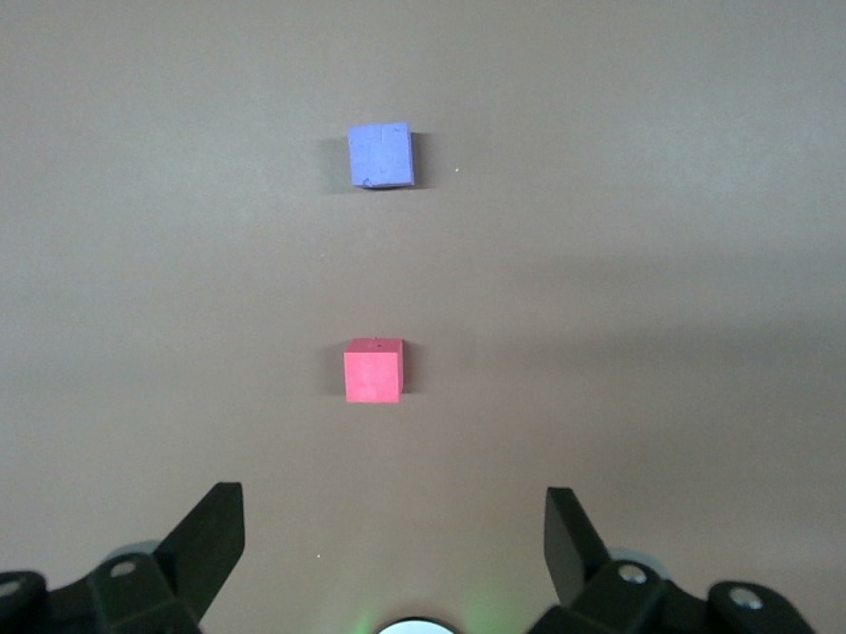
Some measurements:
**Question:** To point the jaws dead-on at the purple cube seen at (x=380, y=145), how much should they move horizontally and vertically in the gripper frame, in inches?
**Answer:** 1.5 in left, 8.2 in up

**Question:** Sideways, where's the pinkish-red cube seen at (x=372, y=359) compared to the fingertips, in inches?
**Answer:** 2.0 in left

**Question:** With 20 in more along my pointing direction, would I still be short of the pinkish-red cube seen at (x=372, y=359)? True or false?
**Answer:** false

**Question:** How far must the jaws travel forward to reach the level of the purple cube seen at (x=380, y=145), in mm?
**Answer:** about 368 mm

